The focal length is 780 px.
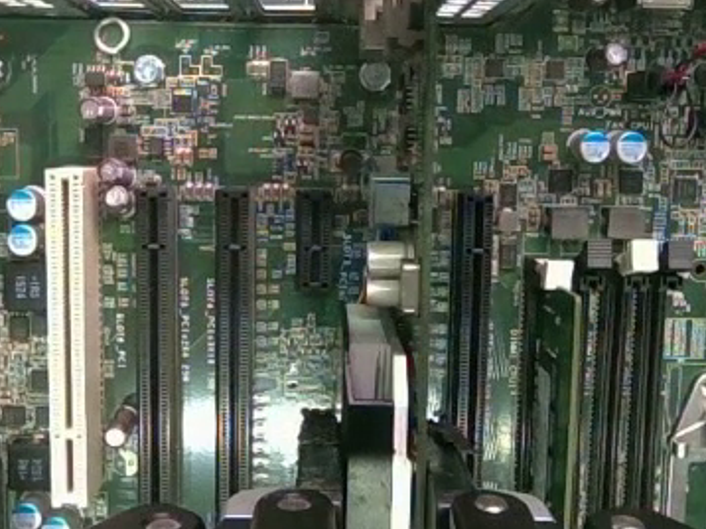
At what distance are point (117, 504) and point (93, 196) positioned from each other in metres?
0.083

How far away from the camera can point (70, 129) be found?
0.197 metres

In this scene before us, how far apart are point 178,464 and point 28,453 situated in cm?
3.9

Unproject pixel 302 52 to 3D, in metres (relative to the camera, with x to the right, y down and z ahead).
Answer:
(-0.013, -0.055, 0.196)

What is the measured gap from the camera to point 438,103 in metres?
0.200

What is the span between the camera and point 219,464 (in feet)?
0.697

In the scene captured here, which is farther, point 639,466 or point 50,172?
point 639,466

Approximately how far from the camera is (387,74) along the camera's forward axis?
19.7 centimetres

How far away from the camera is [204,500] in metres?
0.214

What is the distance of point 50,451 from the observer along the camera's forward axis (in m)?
0.208

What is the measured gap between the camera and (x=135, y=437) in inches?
8.25

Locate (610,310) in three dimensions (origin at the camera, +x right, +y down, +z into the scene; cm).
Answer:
(6.8, 1.2, 20.8)

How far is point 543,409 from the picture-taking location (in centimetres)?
20.8

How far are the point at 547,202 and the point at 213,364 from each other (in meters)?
0.098

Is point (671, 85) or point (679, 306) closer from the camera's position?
point (671, 85)

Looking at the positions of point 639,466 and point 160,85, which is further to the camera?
point 639,466

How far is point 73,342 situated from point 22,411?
29mm

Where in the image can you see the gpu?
(375, 508)
